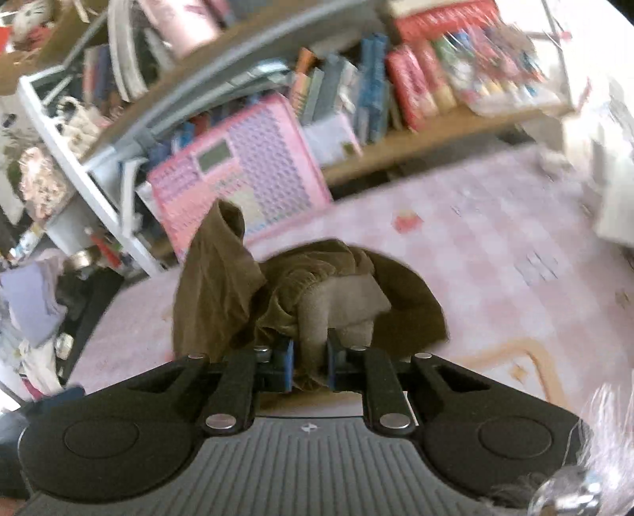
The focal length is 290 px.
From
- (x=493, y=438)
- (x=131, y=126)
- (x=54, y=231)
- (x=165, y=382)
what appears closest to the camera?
(x=493, y=438)

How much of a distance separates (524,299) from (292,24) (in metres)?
0.524

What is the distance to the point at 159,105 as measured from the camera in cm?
50.0

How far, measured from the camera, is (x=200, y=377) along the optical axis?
0.075 meters

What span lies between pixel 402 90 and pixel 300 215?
0.277m

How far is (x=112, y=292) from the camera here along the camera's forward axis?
0.702m

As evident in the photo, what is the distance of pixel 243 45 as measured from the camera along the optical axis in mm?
415

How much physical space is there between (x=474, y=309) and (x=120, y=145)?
2.496ft

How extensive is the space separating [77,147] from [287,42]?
490 mm

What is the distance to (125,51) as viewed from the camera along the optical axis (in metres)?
0.340

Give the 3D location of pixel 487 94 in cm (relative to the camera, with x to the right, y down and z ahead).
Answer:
(29.9, -28.1, 36.2)

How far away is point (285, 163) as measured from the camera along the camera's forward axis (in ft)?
1.501

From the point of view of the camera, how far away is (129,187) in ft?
1.669

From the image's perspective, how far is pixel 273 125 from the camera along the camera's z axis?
0.446 meters

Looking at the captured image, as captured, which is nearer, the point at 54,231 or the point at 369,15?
the point at 369,15

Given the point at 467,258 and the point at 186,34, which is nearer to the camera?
the point at 467,258

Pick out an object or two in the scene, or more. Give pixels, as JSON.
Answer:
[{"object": "brown garment", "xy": [317, 286]}]

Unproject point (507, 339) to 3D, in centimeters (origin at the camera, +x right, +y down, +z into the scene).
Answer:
(15.6, 5.9, 18.7)
